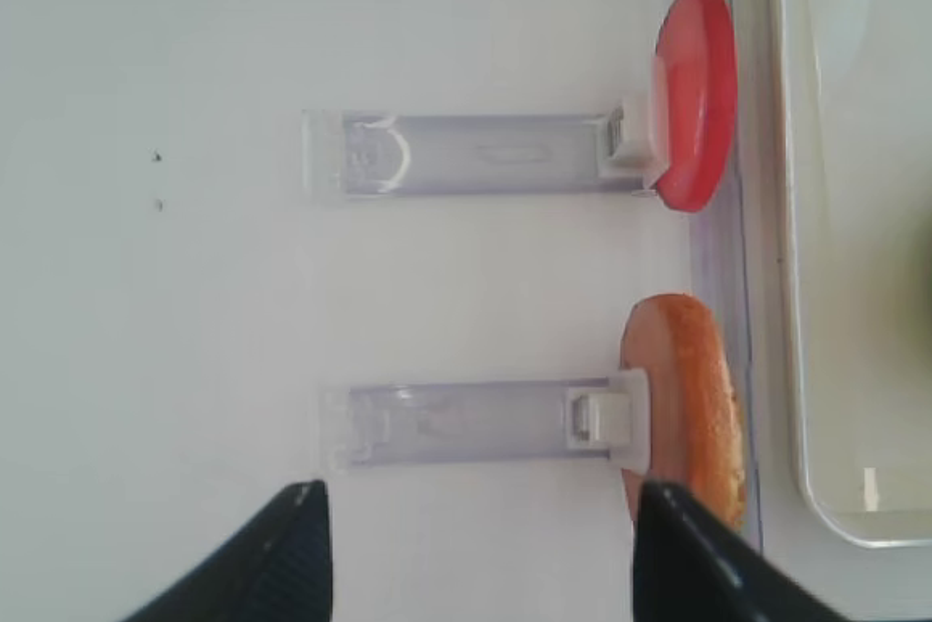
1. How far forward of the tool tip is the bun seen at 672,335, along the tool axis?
137 millimeters
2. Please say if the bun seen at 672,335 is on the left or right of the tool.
right
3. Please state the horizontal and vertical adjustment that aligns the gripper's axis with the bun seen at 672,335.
right 64 millimeters, down 25 millimeters
